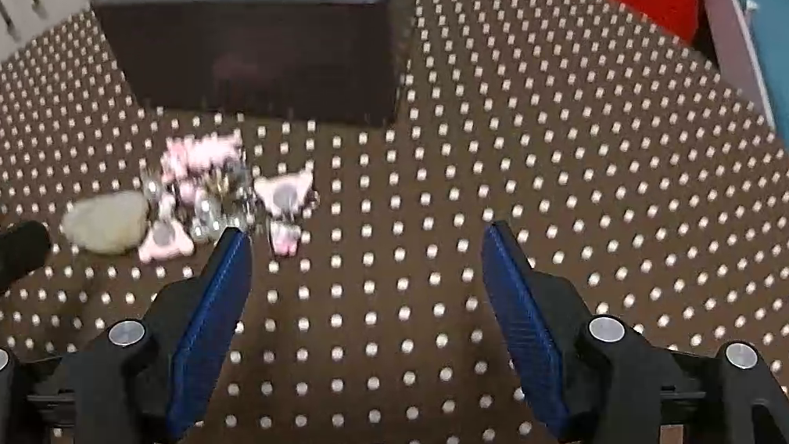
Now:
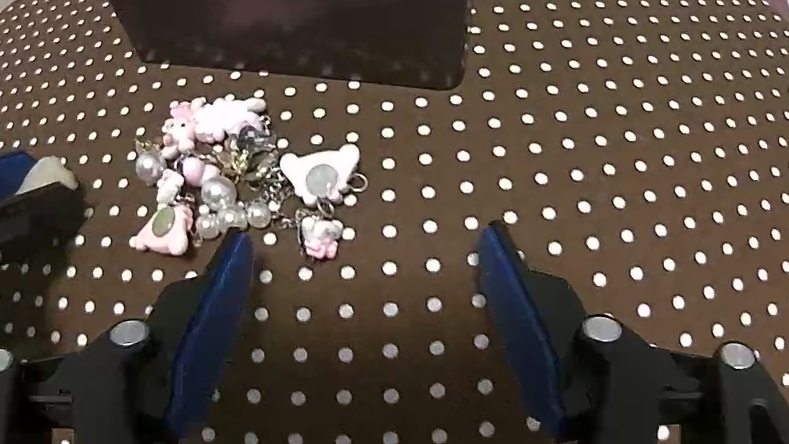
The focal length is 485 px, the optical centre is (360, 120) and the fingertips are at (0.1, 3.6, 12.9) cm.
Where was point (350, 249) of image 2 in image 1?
[307, 247]
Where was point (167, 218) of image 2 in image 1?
[165, 231]
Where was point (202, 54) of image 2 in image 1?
[192, 101]
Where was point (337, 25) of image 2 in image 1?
[295, 80]
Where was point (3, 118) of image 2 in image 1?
[18, 151]
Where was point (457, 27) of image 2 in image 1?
[390, 83]
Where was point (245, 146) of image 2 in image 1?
[227, 172]
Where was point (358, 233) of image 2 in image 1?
[313, 236]
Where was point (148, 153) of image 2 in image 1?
[151, 179]
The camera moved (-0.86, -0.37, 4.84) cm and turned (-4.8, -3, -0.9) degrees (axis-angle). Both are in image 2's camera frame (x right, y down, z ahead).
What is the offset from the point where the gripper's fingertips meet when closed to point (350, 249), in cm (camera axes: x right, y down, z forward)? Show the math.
In image 1: (307, 247)
Lens distortion: small
Corrected for the turn = (307, 247) rotated by (4.8, 3, 0.9) degrees = (332, 203)
Parallax in y = 203 - 249 = -46 px
Pixels from centre = 203 - 120 = 83 px
Depth = (focal length * move down - pixels from centre * move ahead) / parallax = (485 * (-0.37) - 83 * 4.84) / (-46) = (-179.45 - 401.72) / (-46) = -581.17 / (-46) = 12.6 cm
Right of the camera = (x - centre x) * depth / focal length = (350 - 360) * 12.6 / 485 = -0.3 cm
Down from the camera = (y - centre y) * depth / focal length = (249 - 120) * 12.6 / 485 = 3.4 cm
Offset = (right, down, depth) - fingertips = (-0.3, 3.4, 12.6) - (0.1, 3.6, 12.9) = (-0.4, -0.2, -0.3) cm
Would closing now pinch that exact spot? yes
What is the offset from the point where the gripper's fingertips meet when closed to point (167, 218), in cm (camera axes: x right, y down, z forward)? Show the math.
In image 1: (165, 231)
Lens distortion: too large to triangulate
Estimated depth: about 13.9 cm
Right of the camera: about -5.9 cm
Down from the camera: about 3.0 cm
Offset = (right, down, depth) - fingertips = (-5.9, 3.0, 13.9) - (0.1, 3.6, 12.9) = (-6.0, -0.6, 1.0) cm
Would closing now pinch that exact spot? no
